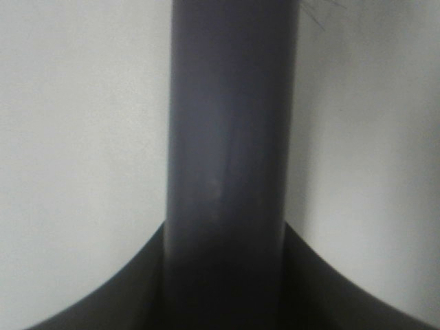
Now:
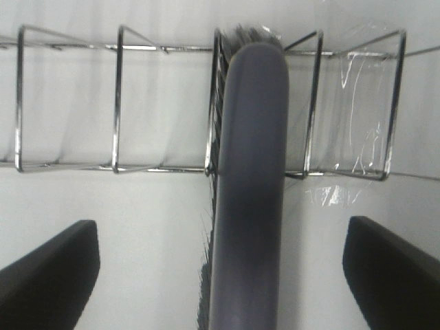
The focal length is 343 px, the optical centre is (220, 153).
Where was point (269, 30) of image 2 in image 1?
out of view
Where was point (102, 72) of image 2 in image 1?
out of view
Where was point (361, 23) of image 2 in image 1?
out of view
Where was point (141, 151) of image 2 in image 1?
out of view
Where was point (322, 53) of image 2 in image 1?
out of view
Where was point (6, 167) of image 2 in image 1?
out of view
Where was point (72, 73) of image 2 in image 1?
out of view
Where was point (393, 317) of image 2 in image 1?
on the gripper
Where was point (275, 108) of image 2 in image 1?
moved
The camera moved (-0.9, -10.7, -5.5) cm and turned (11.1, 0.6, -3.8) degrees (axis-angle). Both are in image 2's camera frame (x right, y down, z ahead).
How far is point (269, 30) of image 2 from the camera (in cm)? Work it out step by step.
In image 1: out of view, so can't triangulate
Estimated depth: about 24.0 cm
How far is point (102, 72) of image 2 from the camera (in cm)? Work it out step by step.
In image 1: out of view, so can't triangulate
Estimated depth: about 24.5 cm
